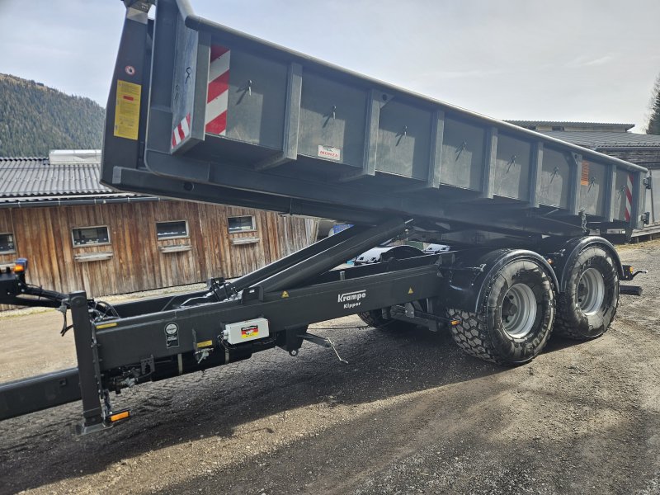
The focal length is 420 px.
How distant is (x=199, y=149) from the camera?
122 inches

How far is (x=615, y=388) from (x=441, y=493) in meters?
2.34

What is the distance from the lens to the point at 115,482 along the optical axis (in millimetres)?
2771

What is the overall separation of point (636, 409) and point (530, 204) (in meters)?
2.20

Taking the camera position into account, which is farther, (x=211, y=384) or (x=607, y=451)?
(x=211, y=384)

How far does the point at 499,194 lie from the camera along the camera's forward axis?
4.42 meters

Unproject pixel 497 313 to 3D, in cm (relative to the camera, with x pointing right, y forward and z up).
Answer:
(169, 428, -67)

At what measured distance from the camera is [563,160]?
4.99 m

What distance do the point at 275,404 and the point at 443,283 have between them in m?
2.17

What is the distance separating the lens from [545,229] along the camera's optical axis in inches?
220

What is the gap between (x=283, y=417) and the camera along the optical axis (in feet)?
11.7

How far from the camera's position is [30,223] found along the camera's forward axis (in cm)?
1080

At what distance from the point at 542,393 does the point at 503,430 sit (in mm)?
849

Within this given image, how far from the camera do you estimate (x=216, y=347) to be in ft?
11.0

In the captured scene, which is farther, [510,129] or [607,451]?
[510,129]

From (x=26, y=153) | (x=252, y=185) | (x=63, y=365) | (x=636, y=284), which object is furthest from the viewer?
(x=26, y=153)

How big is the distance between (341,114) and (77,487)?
317cm

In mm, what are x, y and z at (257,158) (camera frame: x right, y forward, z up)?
(-562, 3297, 690)

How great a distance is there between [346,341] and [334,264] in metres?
1.93

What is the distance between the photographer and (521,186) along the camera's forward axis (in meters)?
4.61

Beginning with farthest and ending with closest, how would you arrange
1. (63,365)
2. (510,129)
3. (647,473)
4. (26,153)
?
(26,153)
(63,365)
(510,129)
(647,473)

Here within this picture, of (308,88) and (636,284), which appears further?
(636,284)

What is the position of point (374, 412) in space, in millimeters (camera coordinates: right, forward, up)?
(375, 3596, -1397)
